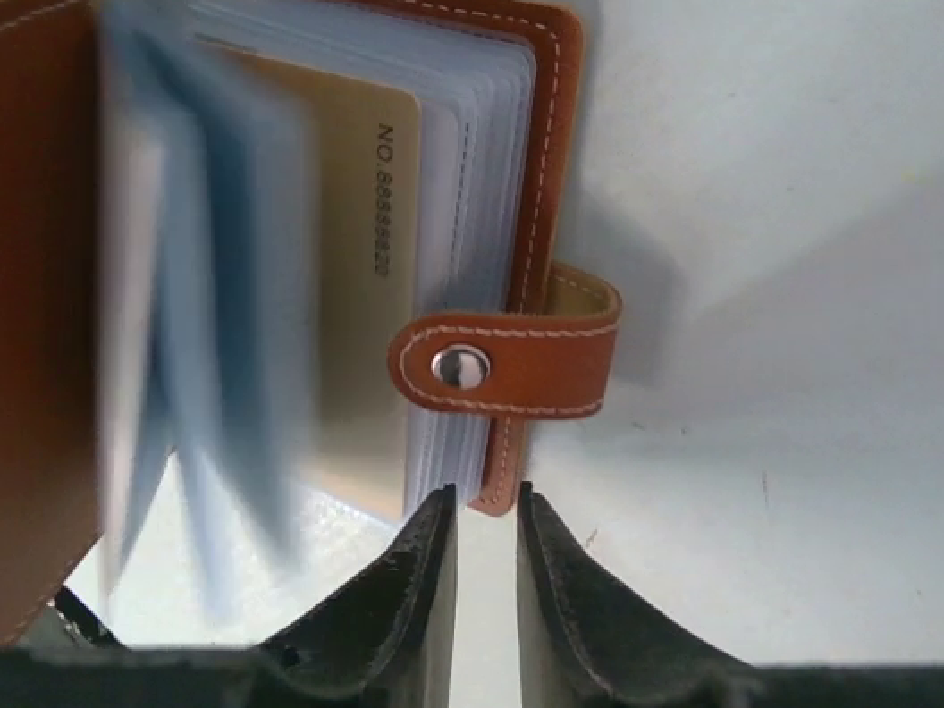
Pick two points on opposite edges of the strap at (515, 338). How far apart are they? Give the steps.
Actual size ~ 3.5 cm
Opposite edges: (404, 329), (614, 347)
Size in the image = sqrt((614 - 404)**2 + (347 - 329)**2) = 211 px
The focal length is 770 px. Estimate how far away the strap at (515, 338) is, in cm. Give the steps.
Distance = focal length * actual size / size in the image = 770 * 3.5 / 211 = 12.8 cm
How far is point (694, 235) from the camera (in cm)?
12.7
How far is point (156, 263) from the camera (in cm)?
11.8
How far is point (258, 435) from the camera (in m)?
0.15
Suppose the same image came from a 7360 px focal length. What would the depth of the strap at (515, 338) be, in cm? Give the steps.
Distance = focal length * actual size / size in the image = 7360 * 3.5 / 211 = 122.1 cm
